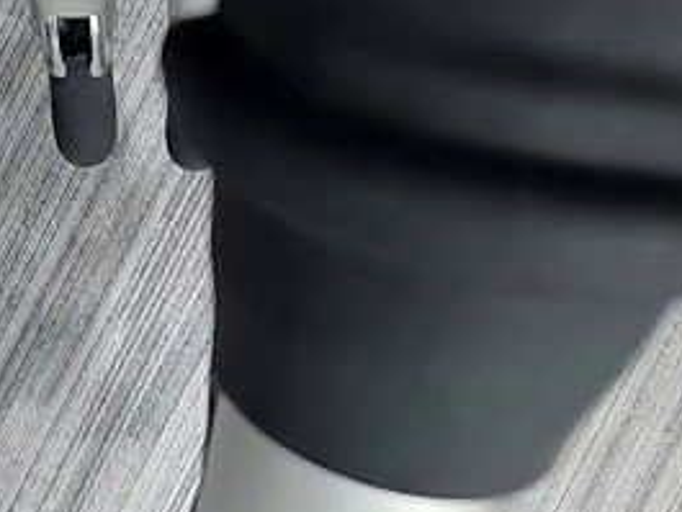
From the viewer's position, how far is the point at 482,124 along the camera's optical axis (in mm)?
72

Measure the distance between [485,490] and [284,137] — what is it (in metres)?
0.07

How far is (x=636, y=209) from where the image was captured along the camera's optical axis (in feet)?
0.25

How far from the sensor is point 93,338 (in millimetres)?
673

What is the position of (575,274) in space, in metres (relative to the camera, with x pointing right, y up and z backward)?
(0.021, -0.002, -0.078)

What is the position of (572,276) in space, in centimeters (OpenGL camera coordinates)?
(2.1, -0.2, -7.8)

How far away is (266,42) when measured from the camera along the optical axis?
7.4 cm

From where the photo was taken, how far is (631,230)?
0.253 ft

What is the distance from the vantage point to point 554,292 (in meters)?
0.08

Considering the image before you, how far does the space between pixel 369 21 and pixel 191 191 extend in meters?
0.68

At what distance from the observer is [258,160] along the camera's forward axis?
76 mm

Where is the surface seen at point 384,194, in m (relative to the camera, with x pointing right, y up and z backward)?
(0.004, 0.005, -0.073)

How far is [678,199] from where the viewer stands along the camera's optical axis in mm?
78

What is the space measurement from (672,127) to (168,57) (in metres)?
0.05

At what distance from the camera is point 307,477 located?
113 mm
